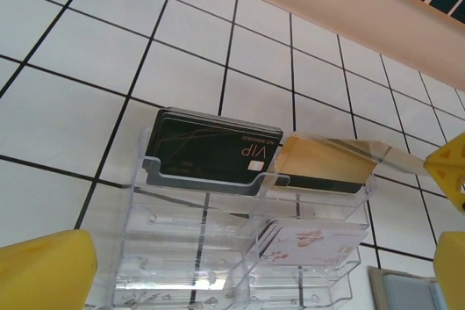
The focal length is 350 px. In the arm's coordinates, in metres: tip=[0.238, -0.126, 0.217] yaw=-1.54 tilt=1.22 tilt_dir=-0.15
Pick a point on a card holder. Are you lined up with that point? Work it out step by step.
Card holder: pixel (202, 261)
Spot straight below the gripper: below the image
Offset right in the image ~ 0.046 m
Offset up in the image ~ 0.068 m
Image right, in the arm's axes = (cos(yaw), sin(yaw)) = (cos(-1.54), sin(-1.54)) = (0.031, -1.000)
Image up, in the arm's axes = (-sin(yaw), cos(yaw)) = (1.000, 0.031)
Move = offset right * image right + offset up * image up = 0.046 * (0.031, -1.000) + 0.068 * (1.000, 0.031) = (0.069, -0.044) m
Goal = tip + move = (0.238, -0.126) + (0.069, -0.044) = (0.307, -0.170) m
Distance to move = sqrt(0.069**2 + (-0.044)**2) = 0.082 m
Lined up (within 0.02 m)? 0.082 >= 0.02, so no
